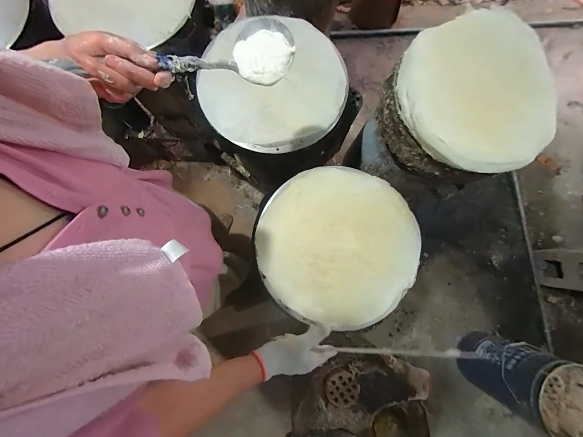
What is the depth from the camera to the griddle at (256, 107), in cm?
65.2
